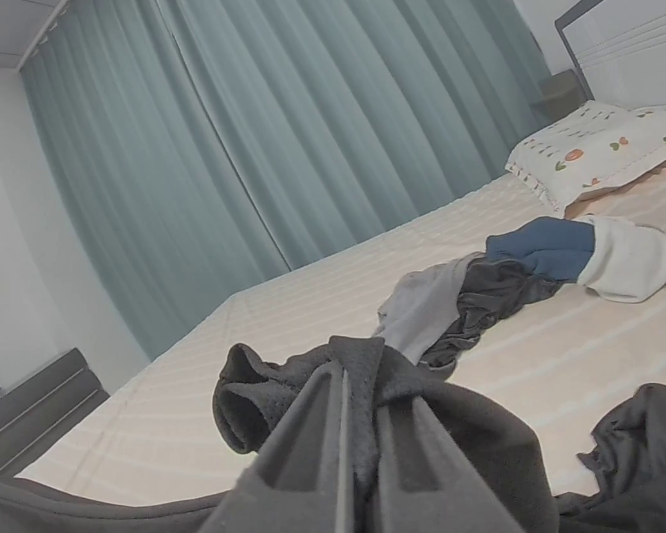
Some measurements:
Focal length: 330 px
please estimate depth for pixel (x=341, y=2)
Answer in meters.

1.304 meters

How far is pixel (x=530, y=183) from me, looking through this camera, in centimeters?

89.5 centimeters

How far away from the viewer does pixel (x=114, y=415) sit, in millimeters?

942 millimeters

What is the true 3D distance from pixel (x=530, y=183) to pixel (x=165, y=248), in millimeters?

2131 millimeters

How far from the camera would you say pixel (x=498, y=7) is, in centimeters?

115.6 centimeters

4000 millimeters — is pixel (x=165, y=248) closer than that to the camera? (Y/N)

Y

